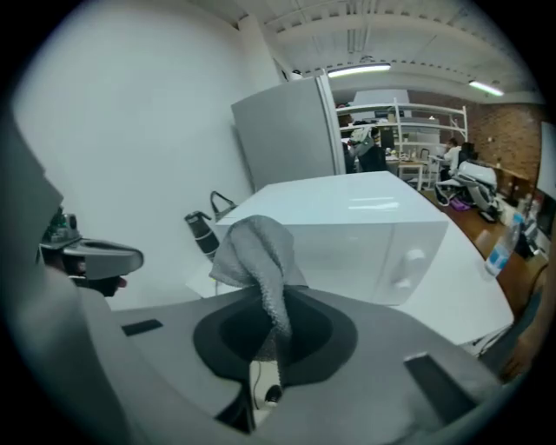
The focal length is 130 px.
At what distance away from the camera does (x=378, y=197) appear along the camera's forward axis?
232 mm

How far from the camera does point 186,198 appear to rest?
0.540m

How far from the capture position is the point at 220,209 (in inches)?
27.52

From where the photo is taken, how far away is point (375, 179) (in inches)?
12.38

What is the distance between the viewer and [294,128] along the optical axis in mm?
625

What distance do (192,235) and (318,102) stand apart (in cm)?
91.5

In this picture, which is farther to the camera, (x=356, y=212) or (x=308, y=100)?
(x=308, y=100)

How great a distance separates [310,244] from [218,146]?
0.800m

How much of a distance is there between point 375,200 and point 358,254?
0.114m

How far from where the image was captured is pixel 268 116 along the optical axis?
0.617m

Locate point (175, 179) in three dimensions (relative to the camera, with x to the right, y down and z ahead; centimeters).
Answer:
(-47.4, -19.1, 49.6)

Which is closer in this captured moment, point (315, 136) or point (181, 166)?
point (181, 166)

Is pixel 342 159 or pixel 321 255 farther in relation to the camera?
pixel 342 159

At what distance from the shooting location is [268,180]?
32.12 inches

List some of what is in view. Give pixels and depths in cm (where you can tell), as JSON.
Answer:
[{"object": "grey cloth", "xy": [256, 249]}, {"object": "white microwave", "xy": [364, 225], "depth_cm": 18.4}]

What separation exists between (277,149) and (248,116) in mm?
266

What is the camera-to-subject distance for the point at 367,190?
26.9 cm

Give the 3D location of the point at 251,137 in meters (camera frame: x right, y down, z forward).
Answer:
(-0.167, -0.499, 0.700)
